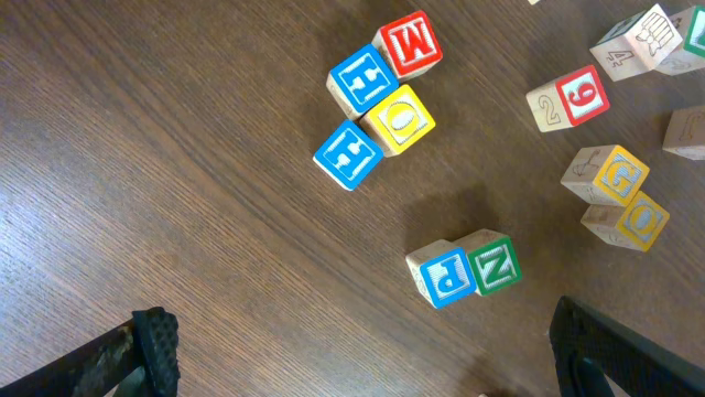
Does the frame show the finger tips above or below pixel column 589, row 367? above
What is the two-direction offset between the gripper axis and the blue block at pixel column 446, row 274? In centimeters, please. right: 5.7 centimetres / down: 6.4 centimetres
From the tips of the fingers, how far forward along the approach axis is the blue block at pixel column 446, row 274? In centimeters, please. 10.4 centimetres
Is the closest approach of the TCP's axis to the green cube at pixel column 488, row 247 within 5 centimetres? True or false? false
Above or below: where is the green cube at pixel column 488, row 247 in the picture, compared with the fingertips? above
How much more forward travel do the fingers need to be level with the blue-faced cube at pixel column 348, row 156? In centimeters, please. 12.4 centimetres
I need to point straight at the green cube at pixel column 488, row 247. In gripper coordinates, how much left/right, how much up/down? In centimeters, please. right: 8.4 centimetres / down: 5.1 centimetres
